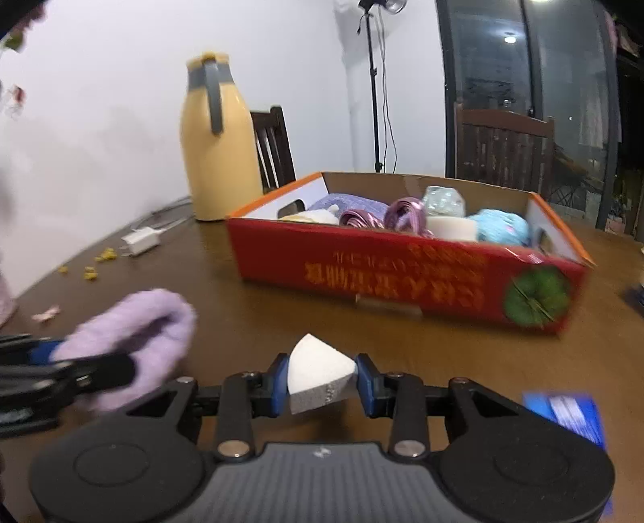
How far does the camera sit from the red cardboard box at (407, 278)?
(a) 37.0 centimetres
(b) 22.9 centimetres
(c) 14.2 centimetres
b
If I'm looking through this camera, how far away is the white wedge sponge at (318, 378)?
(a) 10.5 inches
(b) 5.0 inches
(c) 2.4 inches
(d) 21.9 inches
b
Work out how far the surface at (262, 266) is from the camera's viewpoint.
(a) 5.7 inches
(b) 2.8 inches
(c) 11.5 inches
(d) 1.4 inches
c
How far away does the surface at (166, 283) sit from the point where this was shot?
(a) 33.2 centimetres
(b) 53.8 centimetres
a
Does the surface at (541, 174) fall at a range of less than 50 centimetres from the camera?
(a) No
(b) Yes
a
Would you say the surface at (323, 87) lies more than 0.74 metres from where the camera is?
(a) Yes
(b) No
a
